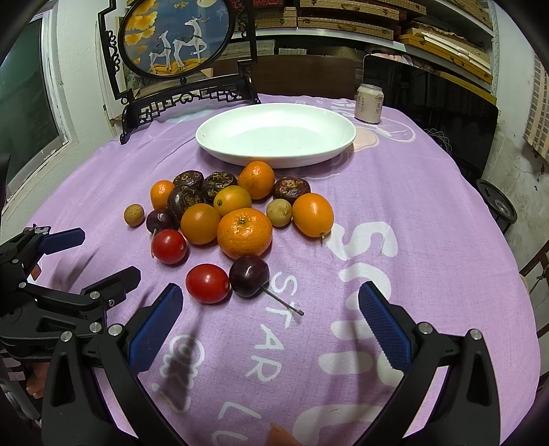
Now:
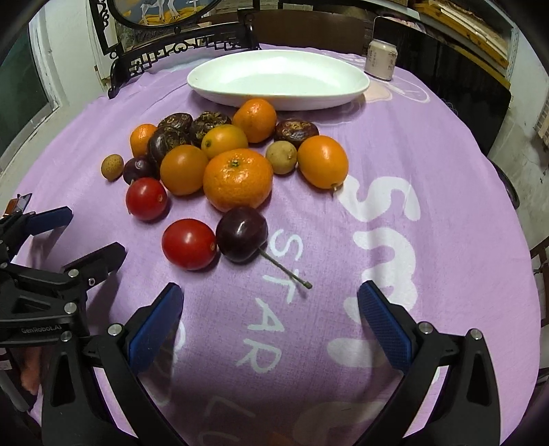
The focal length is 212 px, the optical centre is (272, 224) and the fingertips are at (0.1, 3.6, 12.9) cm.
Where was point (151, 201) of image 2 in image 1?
[173, 249]
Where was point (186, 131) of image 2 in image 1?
[199, 189]
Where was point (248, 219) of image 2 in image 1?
[253, 264]
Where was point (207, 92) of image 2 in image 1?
[214, 152]
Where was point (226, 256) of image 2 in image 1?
[237, 292]
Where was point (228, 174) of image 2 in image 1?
[237, 229]
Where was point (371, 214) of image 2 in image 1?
[354, 254]
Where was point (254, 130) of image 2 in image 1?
[256, 190]
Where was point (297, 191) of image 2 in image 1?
[292, 241]
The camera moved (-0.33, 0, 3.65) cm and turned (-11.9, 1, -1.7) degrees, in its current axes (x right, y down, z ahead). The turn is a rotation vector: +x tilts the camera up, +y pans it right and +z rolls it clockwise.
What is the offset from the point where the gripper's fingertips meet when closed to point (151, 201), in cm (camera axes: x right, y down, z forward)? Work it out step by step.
In image 1: (173, 249)
Lens distortion: too large to triangulate
Depth ~ 12.4 cm
Right of the camera ~ -8.1 cm
Down from the camera ~ -1.5 cm
Offset = (right, down, depth) - fingertips = (-8.1, -1.5, 12.4) - (0.1, 3.6, 12.9) = (-8.2, -5.1, -0.5) cm
Is that point where the fingertips would close? no
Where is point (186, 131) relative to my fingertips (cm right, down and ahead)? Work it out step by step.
In image 1: (199, 189)
Lens distortion: too large to triangulate
Depth ~ 17.7 cm
Right of the camera ~ -8.2 cm
Down from the camera ~ -8.8 cm
Offset = (right, down, depth) - fingertips = (-8.2, -8.8, 17.7) - (0.1, 3.6, 12.9) = (-8.3, -12.4, 4.8) cm
Is that point where the fingertips would close? no
